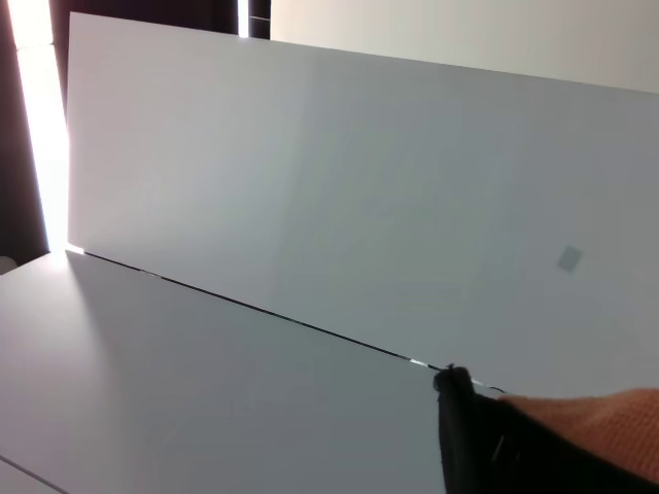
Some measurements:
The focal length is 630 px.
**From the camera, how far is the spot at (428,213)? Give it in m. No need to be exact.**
about 0.76 m

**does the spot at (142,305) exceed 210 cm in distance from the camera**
no

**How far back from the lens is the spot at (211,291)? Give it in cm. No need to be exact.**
about 94 cm

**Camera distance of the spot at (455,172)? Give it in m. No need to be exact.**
about 0.73 m

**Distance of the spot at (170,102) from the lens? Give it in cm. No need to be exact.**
about 86 cm

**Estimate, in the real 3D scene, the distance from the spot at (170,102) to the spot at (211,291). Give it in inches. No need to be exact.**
about 11 in

